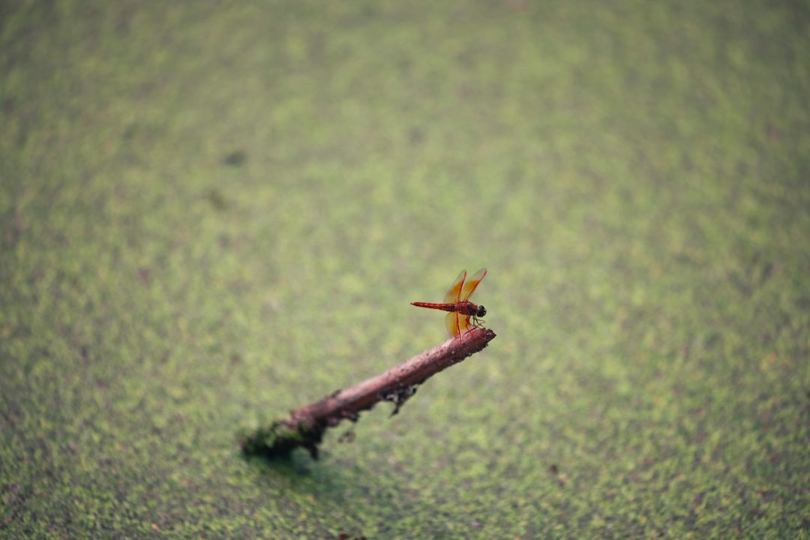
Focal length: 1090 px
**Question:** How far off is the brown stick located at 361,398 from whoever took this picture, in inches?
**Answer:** 24.9 inches or so.

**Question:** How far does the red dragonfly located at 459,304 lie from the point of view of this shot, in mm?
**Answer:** Its depth is about 592 millimeters.

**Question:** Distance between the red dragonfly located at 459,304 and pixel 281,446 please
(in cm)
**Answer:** roughly 15.4 centimeters

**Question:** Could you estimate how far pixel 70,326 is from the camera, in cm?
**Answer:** 72.1 centimeters from the camera.

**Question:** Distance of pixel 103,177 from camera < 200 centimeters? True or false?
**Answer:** True

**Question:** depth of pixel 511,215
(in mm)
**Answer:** Its depth is about 825 millimeters.

